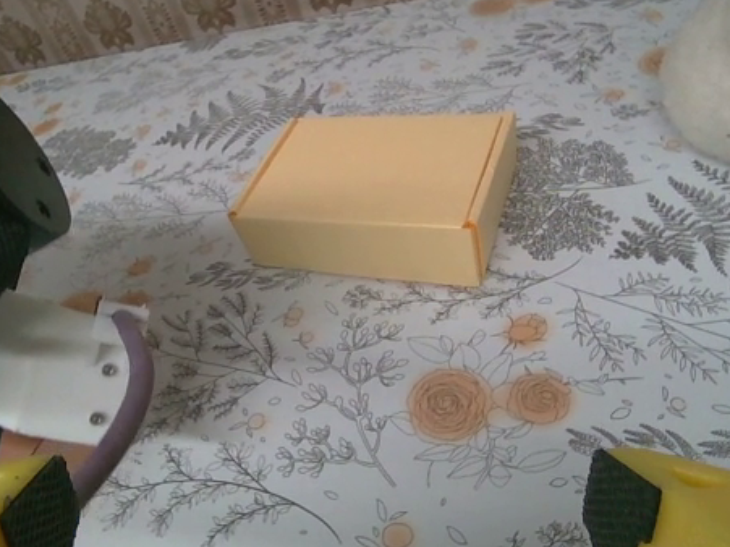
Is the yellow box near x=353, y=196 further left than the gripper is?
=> no
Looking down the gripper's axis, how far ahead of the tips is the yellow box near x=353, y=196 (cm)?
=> around 27.0 cm
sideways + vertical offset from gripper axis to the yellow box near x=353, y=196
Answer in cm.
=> 1.8 cm right / 5.9 cm down
